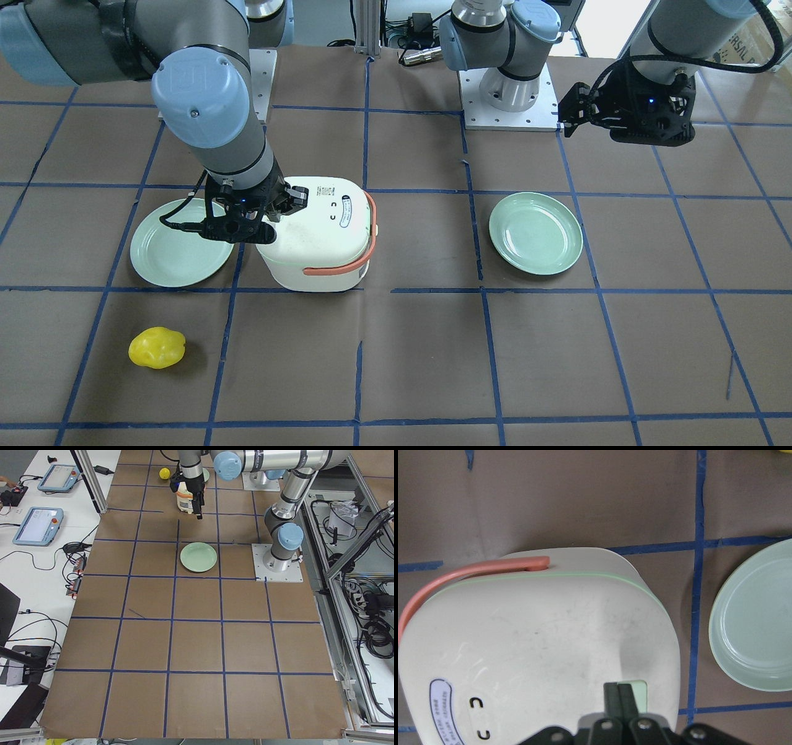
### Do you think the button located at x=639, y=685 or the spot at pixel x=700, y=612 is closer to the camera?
Pretty sure it's the button located at x=639, y=685.

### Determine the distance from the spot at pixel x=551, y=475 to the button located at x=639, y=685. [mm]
approx 239 mm

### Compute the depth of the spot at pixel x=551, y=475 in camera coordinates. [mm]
306 mm from the camera.

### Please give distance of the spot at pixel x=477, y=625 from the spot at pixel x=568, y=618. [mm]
I get 53 mm.

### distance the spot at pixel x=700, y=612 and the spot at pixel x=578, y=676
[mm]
I get 234 mm.

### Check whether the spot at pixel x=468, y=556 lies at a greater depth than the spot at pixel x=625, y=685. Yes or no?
Yes.

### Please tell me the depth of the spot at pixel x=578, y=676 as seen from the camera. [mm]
It's roughly 175 mm from the lens.

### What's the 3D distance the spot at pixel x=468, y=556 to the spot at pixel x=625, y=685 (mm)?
Around 265 mm.

